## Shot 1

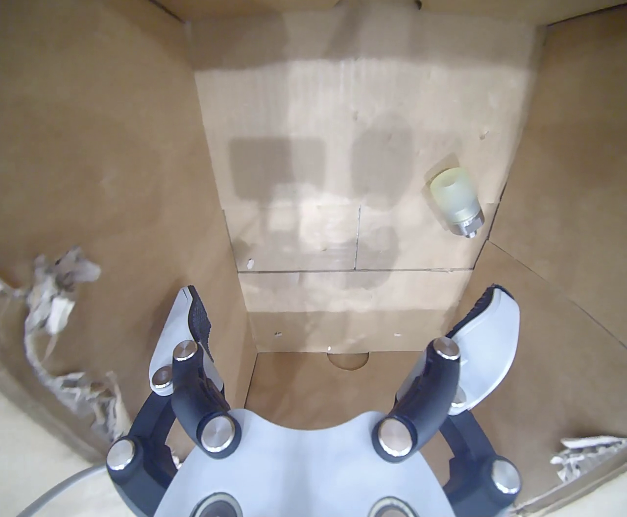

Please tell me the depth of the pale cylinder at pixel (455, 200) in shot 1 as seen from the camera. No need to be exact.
About 17 cm.
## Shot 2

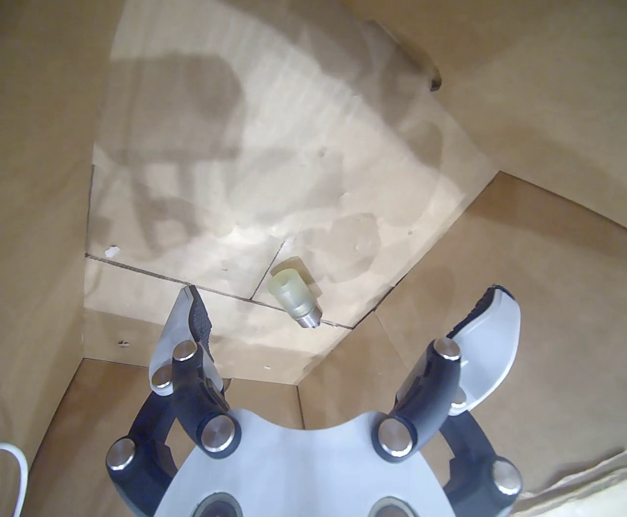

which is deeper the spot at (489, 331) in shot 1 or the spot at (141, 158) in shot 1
It would be the spot at (141, 158) in shot 1.
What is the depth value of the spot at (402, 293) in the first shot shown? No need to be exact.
I'd estimate 23 cm.
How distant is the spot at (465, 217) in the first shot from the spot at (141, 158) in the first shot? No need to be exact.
Estimated: 20 cm.
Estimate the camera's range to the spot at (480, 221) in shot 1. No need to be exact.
I'd say 17 cm.
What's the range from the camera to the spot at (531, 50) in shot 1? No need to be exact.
Close to 12 cm.
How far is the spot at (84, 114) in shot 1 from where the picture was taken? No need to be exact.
8 cm.
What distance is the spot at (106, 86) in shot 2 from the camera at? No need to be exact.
Around 10 cm.
